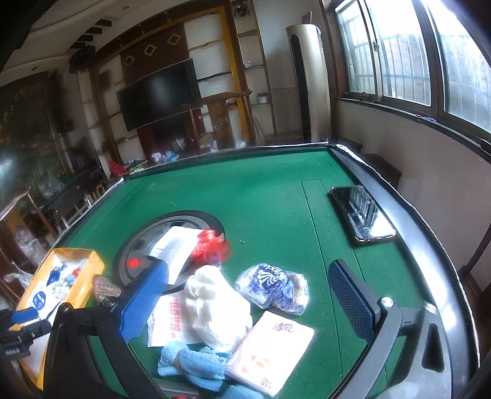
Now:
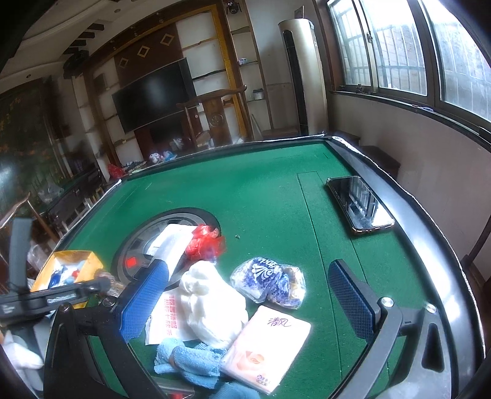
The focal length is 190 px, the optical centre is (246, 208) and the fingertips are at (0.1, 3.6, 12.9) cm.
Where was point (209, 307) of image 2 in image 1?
[216, 312]
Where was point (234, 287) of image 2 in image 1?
[239, 292]
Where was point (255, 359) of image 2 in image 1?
[260, 363]
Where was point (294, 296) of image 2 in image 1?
[298, 302]
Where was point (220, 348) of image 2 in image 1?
[225, 352]
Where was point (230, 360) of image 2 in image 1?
[235, 364]
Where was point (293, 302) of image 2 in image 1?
[297, 308]
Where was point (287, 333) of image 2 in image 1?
[291, 338]
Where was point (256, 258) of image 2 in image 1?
[261, 265]
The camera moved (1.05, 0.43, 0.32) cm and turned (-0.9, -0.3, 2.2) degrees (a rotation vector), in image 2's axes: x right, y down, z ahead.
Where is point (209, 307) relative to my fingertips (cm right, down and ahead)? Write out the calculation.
In image 1: (216, 312)
Lens distortion: too large to triangulate
Depth ≈ 16.3 cm
Right of the camera ≈ -3.6 cm
Down from the camera ≈ 9.7 cm
From the fingertips = (right, down, depth) − fingertips = (-3.6, 9.7, 16.3) − (0.1, 3.6, 12.9) = (-3.7, 6.1, 3.4) cm
Is that point where the fingertips would close? no
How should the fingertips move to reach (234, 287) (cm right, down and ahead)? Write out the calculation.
In image 1: (239, 292)
Lens distortion: small
Without the rotation = (239, 292) rotated by (0.9, 0.3, -2.2) degrees = (243, 289)
Disparity in x = 243 − 234 = 9 px, too small to triangulate
Depth ≈ 20.8 cm
Right of the camera ≈ -1.4 cm
Down from the camera ≈ 9.2 cm
From the fingertips = (right, down, depth) − fingertips = (-1.4, 9.2, 20.8) − (0.1, 3.6, 12.9) = (-1.5, 5.6, 7.9) cm
Is that point where the fingertips would close? no
